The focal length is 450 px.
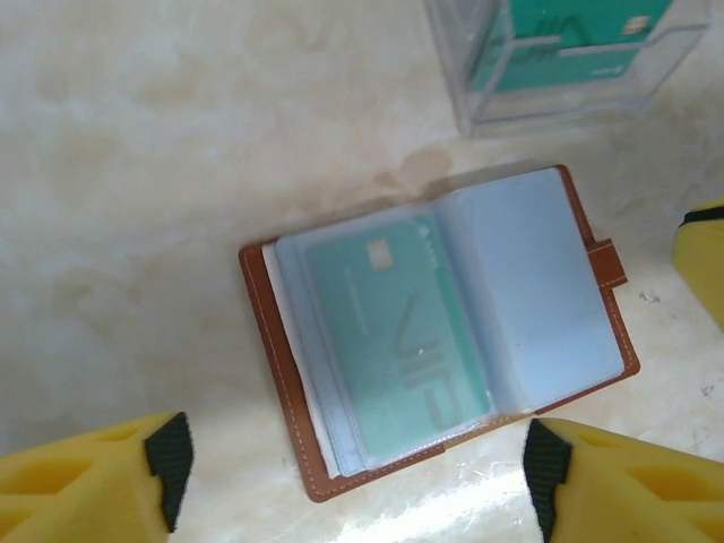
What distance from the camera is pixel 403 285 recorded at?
0.179m

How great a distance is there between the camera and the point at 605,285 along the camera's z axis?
201 mm

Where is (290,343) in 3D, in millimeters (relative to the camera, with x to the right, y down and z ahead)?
(-24, 26, 169)

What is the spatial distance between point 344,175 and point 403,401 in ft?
0.321

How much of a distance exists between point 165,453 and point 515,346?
0.142 metres

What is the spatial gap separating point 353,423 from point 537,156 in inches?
6.06

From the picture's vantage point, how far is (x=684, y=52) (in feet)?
0.811

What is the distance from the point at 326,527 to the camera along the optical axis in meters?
0.171

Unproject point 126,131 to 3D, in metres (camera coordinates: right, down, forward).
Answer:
(-0.092, -0.058, 0.179)

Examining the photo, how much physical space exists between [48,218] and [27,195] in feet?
0.039

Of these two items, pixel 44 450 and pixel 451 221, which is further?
pixel 451 221

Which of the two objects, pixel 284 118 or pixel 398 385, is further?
pixel 284 118

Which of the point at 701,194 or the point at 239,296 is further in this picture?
the point at 701,194

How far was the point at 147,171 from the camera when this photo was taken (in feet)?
0.584

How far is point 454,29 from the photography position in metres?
0.217

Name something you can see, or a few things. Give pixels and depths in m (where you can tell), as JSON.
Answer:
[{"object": "clear plastic card stand", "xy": [566, 68]}, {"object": "green credit card", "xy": [402, 334], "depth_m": 0.176}]

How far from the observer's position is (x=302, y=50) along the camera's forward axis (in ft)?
0.656

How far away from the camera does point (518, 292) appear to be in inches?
7.33
